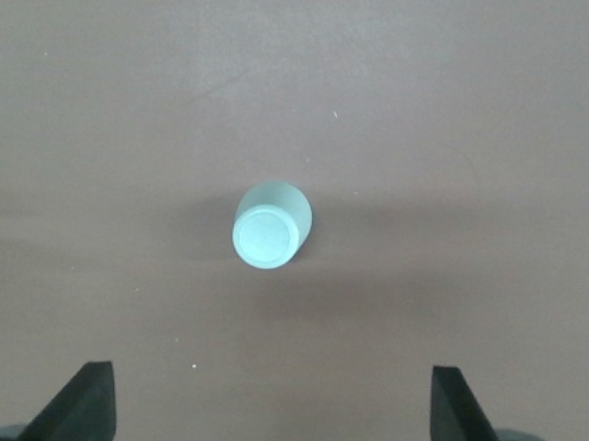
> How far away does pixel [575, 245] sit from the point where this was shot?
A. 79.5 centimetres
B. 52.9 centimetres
B.
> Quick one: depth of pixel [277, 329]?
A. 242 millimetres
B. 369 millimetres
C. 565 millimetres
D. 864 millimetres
C.
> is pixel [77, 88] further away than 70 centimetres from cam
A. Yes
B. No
B.
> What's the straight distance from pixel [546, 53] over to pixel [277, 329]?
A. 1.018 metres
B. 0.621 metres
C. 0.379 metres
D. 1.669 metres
C.
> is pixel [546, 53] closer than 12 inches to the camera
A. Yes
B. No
B.
